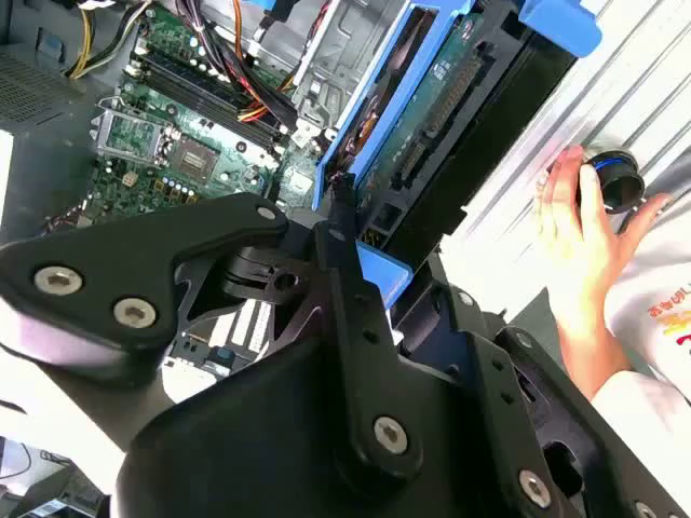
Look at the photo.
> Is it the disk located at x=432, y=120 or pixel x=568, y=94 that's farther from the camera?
pixel x=568, y=94
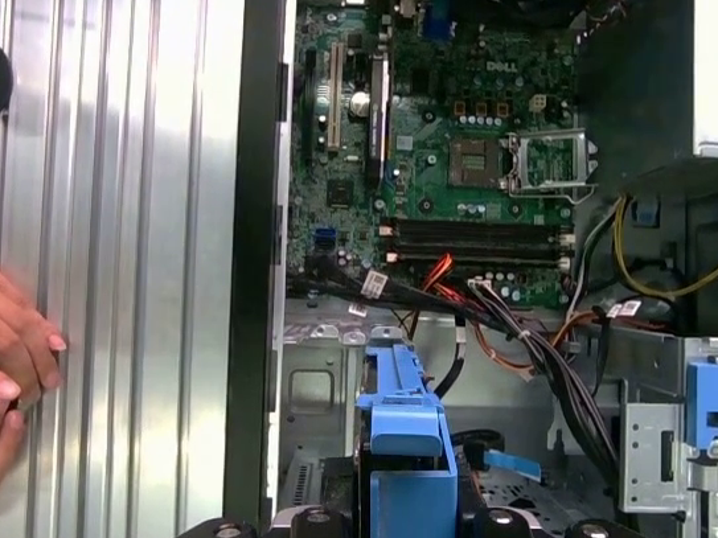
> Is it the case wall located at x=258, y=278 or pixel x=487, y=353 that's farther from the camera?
pixel x=487, y=353
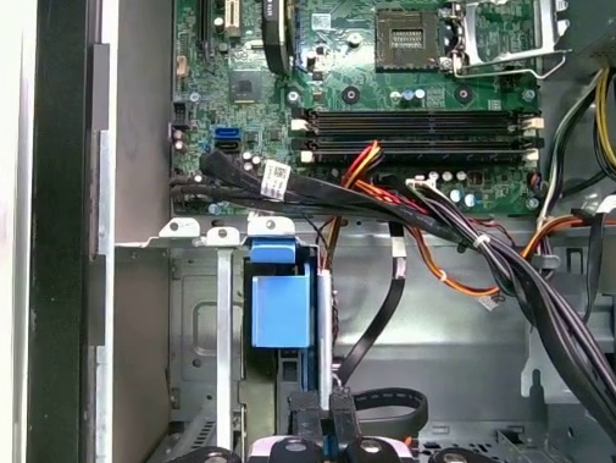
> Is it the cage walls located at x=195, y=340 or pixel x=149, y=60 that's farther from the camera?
the cage walls located at x=195, y=340
